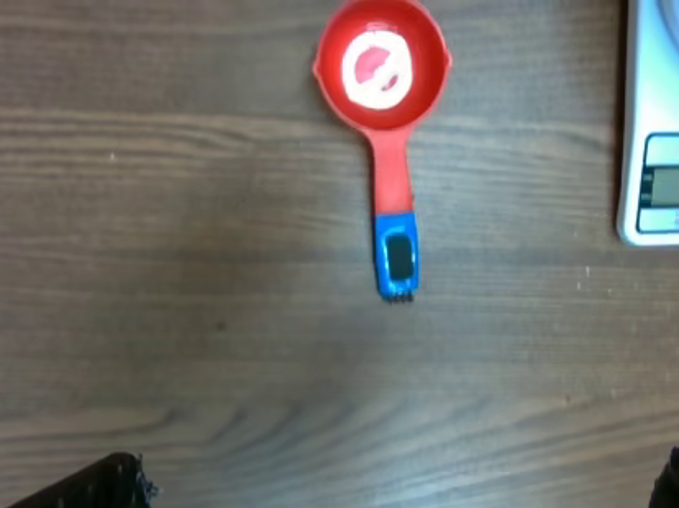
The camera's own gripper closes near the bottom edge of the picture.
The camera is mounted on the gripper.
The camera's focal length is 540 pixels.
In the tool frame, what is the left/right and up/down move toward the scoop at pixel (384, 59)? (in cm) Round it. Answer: Left: 1 cm, then up: 6 cm.
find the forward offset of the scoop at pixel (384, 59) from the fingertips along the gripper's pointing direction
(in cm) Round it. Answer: 23 cm.
